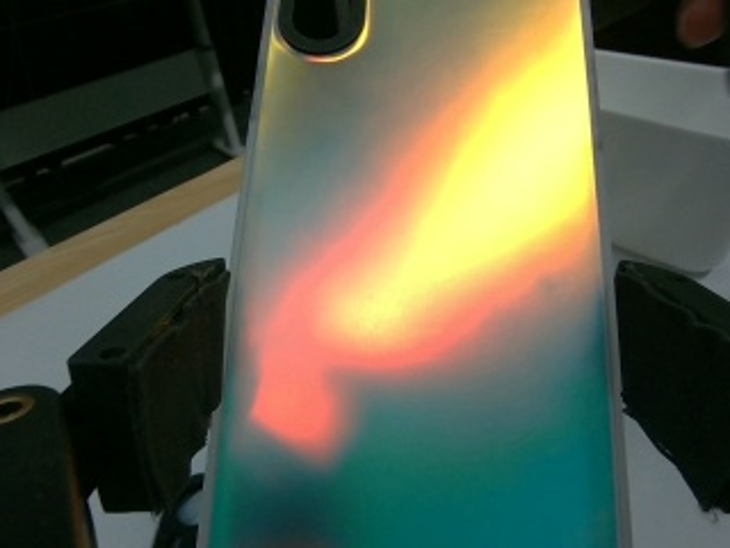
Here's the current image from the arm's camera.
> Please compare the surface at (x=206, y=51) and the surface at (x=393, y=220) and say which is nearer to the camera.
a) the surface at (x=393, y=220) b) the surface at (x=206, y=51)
a
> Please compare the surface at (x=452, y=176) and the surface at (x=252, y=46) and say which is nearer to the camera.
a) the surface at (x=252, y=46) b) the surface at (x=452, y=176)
b
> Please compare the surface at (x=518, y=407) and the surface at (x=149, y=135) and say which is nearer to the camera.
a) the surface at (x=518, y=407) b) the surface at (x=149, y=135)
a
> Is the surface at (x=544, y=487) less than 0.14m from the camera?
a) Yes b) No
a
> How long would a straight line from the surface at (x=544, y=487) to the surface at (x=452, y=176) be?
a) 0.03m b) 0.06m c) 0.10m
b
